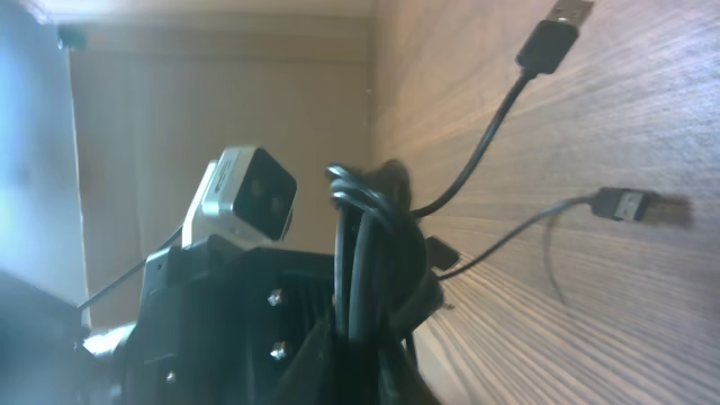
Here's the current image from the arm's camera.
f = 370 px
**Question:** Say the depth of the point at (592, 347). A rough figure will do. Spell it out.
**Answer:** one hundred ninety-seven millimetres

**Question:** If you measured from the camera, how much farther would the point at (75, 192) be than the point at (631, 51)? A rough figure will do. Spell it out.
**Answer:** seven hundred forty-six millimetres

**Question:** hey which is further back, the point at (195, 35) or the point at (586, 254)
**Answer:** the point at (195, 35)

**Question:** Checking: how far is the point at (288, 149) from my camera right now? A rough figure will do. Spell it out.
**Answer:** nine hundred three millimetres

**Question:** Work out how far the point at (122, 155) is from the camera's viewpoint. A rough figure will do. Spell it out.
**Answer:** nine hundred ten millimetres

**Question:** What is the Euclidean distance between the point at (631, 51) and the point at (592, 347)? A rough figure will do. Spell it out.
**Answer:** one hundred fifty-two millimetres

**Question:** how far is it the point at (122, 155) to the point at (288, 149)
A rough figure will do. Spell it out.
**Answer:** four hundred twenty-two millimetres

